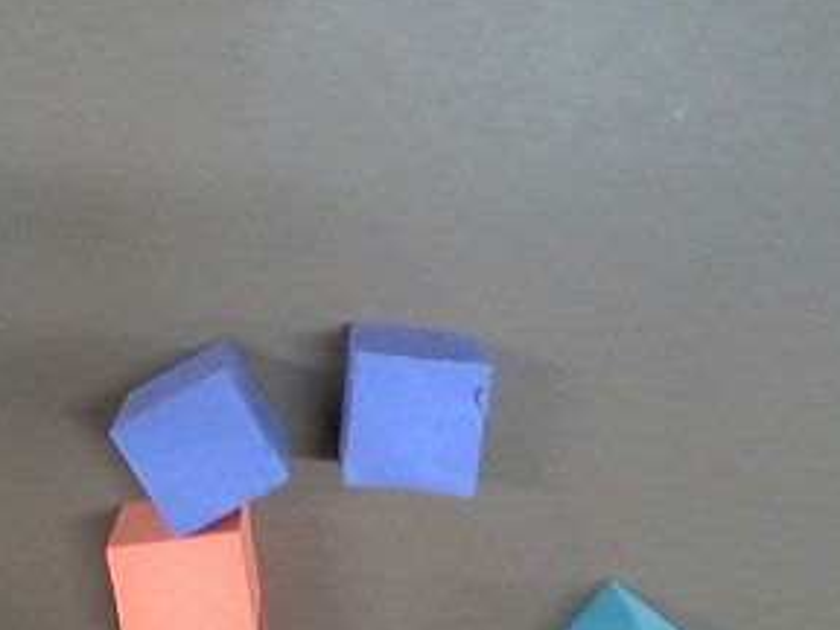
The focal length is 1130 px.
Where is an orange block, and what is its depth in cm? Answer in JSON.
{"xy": [188, 596], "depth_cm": 50.8}
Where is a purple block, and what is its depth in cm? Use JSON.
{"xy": [415, 421], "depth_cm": 49.1}
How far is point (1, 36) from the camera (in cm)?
53.1
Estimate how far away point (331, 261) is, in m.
0.544
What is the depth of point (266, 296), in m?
0.548
